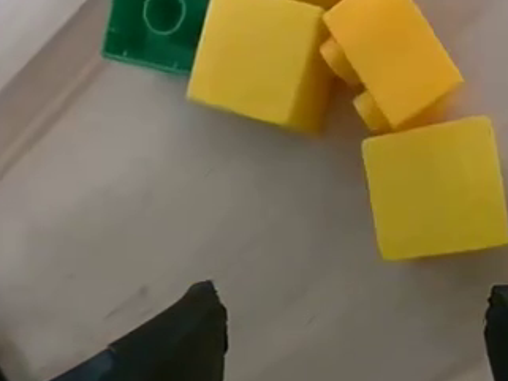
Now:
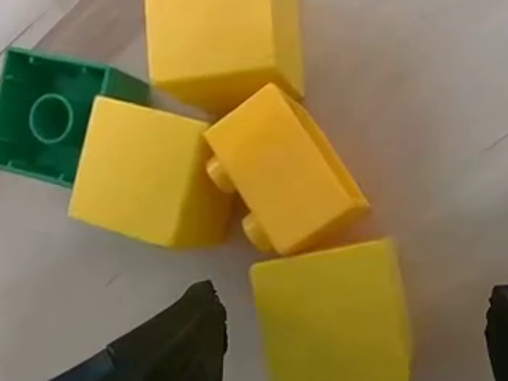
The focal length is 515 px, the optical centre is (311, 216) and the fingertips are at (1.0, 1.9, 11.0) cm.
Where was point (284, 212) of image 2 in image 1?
[398, 89]
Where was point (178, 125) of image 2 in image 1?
[294, 10]
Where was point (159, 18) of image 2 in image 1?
out of view
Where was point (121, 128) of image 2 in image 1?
[239, 15]
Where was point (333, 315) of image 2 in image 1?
[438, 184]
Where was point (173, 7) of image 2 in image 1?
out of view
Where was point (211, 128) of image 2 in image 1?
[328, 12]
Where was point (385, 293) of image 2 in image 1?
[487, 165]
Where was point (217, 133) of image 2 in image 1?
[334, 16]
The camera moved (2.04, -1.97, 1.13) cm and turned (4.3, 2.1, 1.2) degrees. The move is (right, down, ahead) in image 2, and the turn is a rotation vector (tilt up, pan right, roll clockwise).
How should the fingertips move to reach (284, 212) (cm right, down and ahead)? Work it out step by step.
In image 1: (398, 89)
Lens distortion: small
Corrected for the turn = (398, 89) rotated by (-4.3, -2.1, -1.2) degrees = (375, 128)
Shift in x = 375 - 284 = 91 px
Pixels from centre = 375 - 311 = 64 px
Depth = (focal length * move right - pixels from centre * move ahead) / shift = (515 * 2.04 - 64 * 1.13) / 91 = (1050.6 - 72.32) / 91 = 978.28 / 91 = 10.8 cm
Right of the camera = (x - centre x) * depth / focal length = (284 - 311) * 10.8 / 515 = -0.6 cm
Down from the camera = (y - centre y) * depth / focal length = (212 - 216) * 10.8 / 515 = -0.1 cm
Offset = (right, down, depth) - fingertips = (-0.6, -0.1, 10.8) - (1.0, 1.9, 11.0) = (-1.6, -2.0, -0.2) cm
Between the fingers? no
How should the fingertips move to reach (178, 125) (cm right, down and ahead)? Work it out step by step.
In image 1: (294, 10)
Lens distortion: small
Corrected for the turn = (294, 10) rotated by (-4.3, -2.1, -1.2) degrees = (272, 54)
Shift in x = 272 - 178 = 94 px
Pixels from centre = 272 - 311 = -39 px
Depth = (focal length * move right - pixels from centre * move ahead) / shift = (515 * 2.04 - (-39) * 1.13) / 94 = (1050.6 - (-44.07)) / 94 = 1094.67 / 94 = 11.6 cm
Right of the camera = (x - centre x) * depth / focal length = (178 - 311) * 11.6 / 515 = -3.0 cm
Down from the camera = (y - centre y) * depth / focal length = (125 - 216) * 11.6 / 515 = -2.0 cm
Offset = (right, down, depth) - fingertips = (-3.0, -2.0, 11.6) - (1.0, 1.9, 11.0) = (-4.0, -3.9, 0.6) cm
Between the fingers? no
